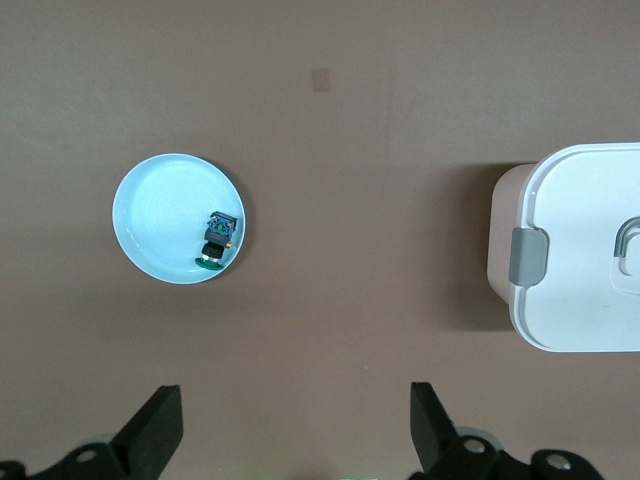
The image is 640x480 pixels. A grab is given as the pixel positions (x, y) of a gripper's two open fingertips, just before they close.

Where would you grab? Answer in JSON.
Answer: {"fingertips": [[195, 242], [252, 251]]}

